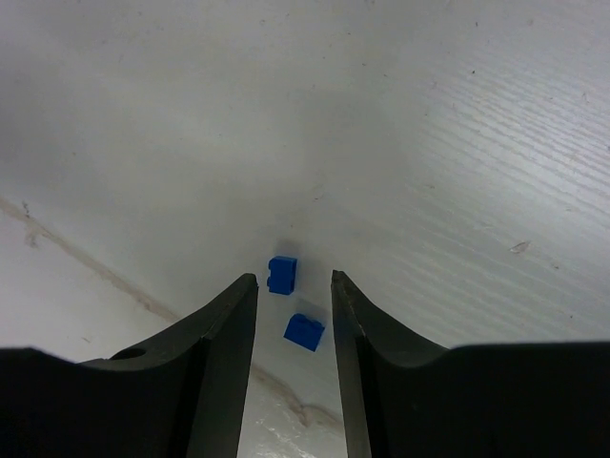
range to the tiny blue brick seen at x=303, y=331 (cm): 17.0
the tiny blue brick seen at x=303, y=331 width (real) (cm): 1.6
